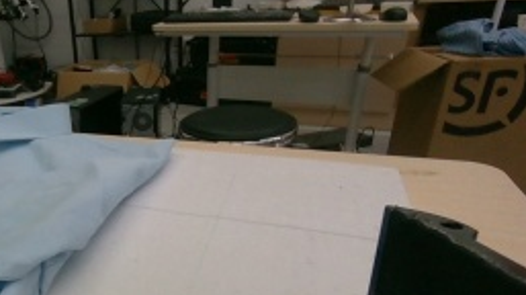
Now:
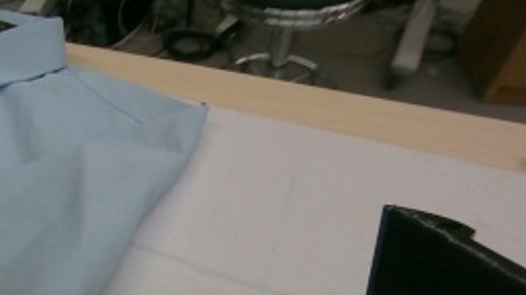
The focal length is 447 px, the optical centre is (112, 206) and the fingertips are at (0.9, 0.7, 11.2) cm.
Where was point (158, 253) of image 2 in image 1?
[145, 207]
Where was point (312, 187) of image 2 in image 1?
[249, 177]
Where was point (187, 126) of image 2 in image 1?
[161, 148]
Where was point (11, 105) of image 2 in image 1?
[35, 150]
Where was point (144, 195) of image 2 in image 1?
[134, 177]
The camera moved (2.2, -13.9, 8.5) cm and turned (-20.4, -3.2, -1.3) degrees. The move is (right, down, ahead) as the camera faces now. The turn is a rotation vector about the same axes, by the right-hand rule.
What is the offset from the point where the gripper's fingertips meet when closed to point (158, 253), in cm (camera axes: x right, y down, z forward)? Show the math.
Match in image 1: (145, 207)
Lens distortion: small
With the camera's turn undone = (145, 207) rotated by (20.4, 3.2, 1.3) degrees = (175, 42)
Shift in y = 42 − 253 = -211 px
Pixels from centre = 42 − 206 = -164 px
Depth = (focal length × move down − pixels from centre × move ahead) / shift = (447 × (-13.9) − (-164) × 8.5) / (-211) = (-6213.3 − (-1394)) / (-211) = -4819.3 / (-211) = 22.8 cm
Right of the camera = (x − centre x) × depth / focal length = (158 − 112) × 22.8 / 447 = 2.3 cm
Down from the camera = (y − centre y) × depth / focal length = (253 − 206) × 22.8 / 447 = 2.4 cm
Offset = (right, down, depth) − fingertips = (2.3, 2.4, 22.8) − (0.9, 0.7, 11.2) = (1.4, 1.7, 11.6) cm
Would closing now pinch that exact spot? no
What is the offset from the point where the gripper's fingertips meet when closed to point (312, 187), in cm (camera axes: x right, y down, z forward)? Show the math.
Match in image 1: (249, 177)
Lens distortion: small
With the camera's turn undone = (249, 177) rotated by (20.4, 3.2, 1.3) degrees = (294, 7)
Shift in y = 7 − 187 = -180 px
Pixels from centre = 7 − 206 = -199 px
Depth = (focal length × move down − pixels from centre × move ahead) / shift = (447 × (-13.9) − (-199) × 8.5) / (-180) = (-6213.3 − (-1691.5)) / (-180) = -4521.8 / (-180) = 25.1 cm
Right of the camera = (x − centre x) × depth / focal length = (312 − 112) × 25.1 / 447 = 11.2 cm
Down from the camera = (y − centre y) × depth / focal length = (187 − 206) × 25.1 / 447 = -1.1 cm
Offset = (right, down, depth) − fingertips = (11.2, -1.1, 25.1) − (0.9, 0.7, 11.2) = (10.3, -1.8, 13.9) cm
Would closing now pinch that exact spot? no
